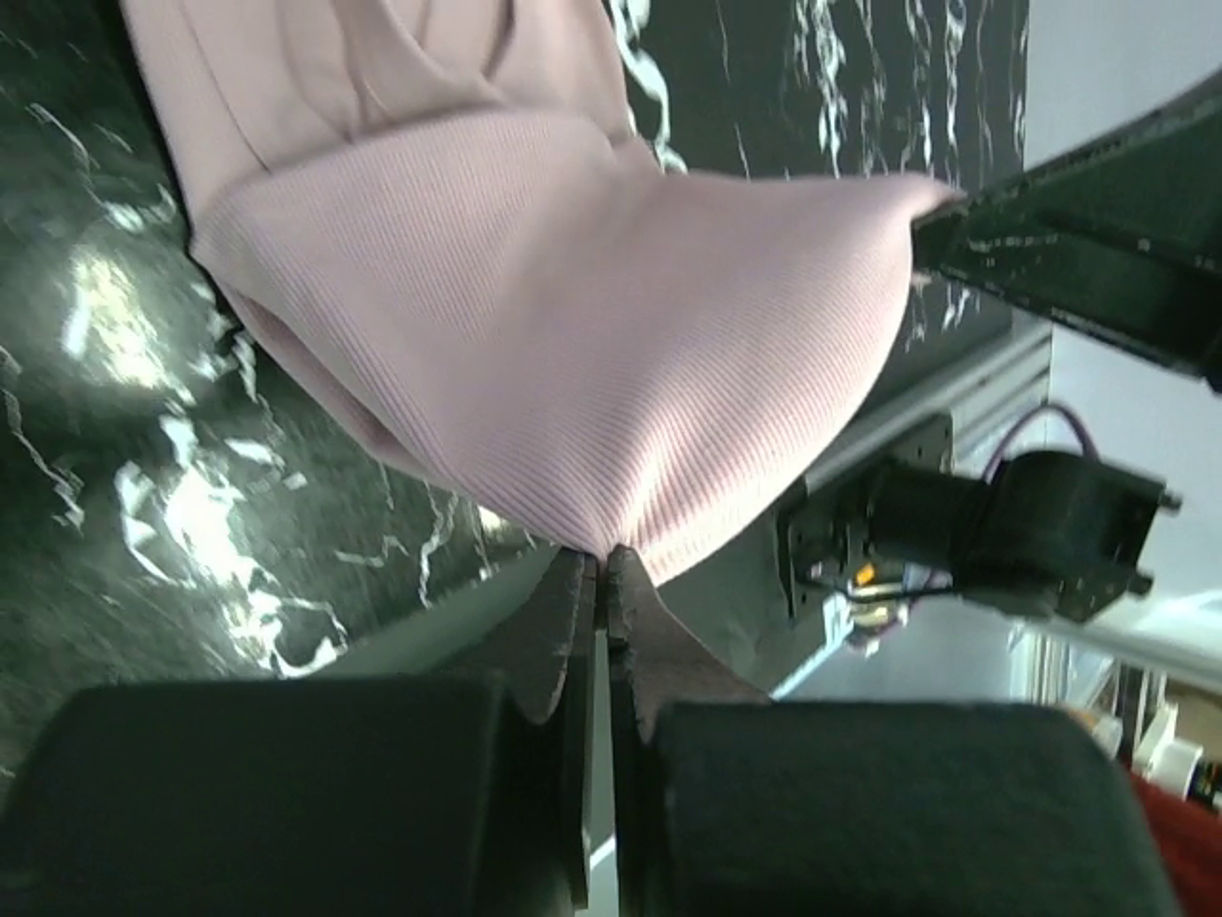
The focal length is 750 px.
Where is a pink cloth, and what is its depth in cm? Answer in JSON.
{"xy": [583, 339], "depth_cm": 17.5}
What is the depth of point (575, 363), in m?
0.167
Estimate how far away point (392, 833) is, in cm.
2.9
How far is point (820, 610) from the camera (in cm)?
46.2
